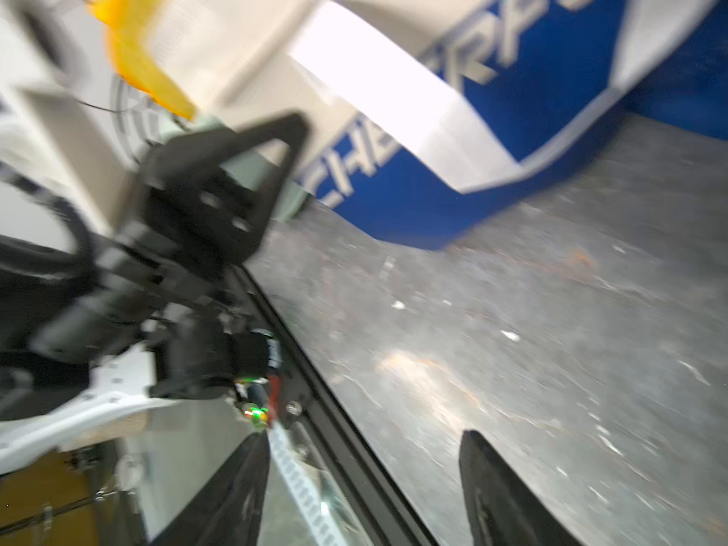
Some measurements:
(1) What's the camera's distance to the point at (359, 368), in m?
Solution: 0.365
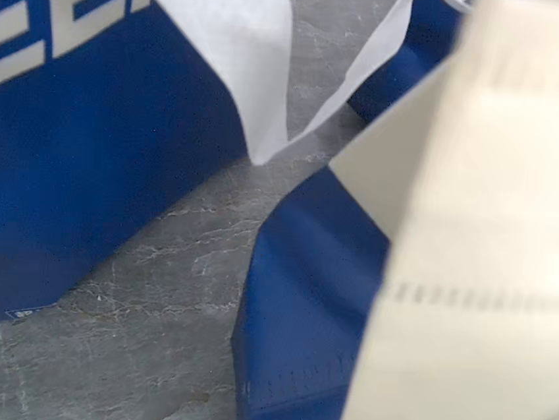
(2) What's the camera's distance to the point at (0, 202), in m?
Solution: 0.158
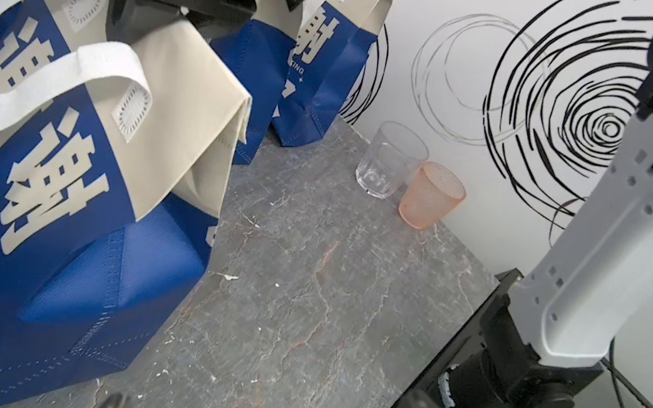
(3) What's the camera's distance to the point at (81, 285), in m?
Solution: 0.201
